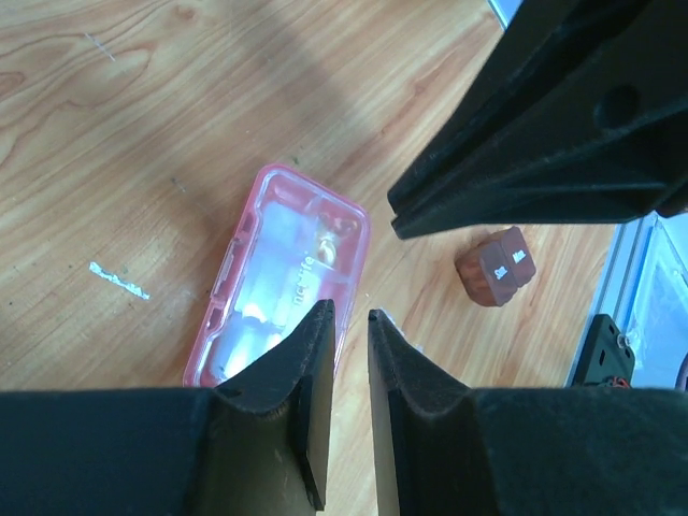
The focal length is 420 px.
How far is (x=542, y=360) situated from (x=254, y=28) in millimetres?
311

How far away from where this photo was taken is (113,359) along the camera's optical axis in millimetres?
166

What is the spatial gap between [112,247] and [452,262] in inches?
8.08

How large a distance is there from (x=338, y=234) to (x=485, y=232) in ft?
0.47

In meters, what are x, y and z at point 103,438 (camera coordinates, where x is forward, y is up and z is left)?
(0.031, -0.013, 0.019)

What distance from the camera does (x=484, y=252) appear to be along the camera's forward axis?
27.8cm

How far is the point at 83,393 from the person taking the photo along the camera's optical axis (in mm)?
34

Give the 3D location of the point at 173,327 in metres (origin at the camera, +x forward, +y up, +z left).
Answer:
(0.181, -0.028, 0.077)

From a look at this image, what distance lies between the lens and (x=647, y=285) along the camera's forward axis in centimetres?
47.3

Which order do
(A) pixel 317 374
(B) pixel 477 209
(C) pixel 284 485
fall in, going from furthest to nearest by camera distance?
1. (B) pixel 477 209
2. (A) pixel 317 374
3. (C) pixel 284 485

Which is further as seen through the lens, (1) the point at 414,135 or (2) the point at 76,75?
(1) the point at 414,135

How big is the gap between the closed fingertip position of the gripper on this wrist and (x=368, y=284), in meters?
0.10

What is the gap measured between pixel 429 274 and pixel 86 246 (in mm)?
192

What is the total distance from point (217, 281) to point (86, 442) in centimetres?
15.3

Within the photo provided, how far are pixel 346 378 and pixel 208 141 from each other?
0.14 m

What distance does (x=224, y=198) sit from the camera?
20.3 centimetres

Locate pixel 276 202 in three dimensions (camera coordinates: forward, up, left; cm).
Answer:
(21.0, 3.0, 3.7)

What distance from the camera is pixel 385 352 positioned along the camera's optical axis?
0.321 ft

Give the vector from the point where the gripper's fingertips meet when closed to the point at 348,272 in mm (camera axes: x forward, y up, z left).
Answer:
(68, 13, 0)

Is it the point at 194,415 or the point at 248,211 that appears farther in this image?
the point at 248,211

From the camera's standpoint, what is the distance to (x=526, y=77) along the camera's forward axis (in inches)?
4.13

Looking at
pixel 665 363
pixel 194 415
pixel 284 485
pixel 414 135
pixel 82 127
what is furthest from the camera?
pixel 665 363

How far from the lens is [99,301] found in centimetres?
16.7

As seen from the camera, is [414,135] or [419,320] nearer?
[419,320]

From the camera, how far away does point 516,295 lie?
1.074ft

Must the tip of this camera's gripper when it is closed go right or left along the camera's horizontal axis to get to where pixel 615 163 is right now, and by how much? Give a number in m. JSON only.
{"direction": "right", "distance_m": 0.074}

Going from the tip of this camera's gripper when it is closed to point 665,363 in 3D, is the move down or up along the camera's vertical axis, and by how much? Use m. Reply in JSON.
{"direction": "down", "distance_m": 0.098}
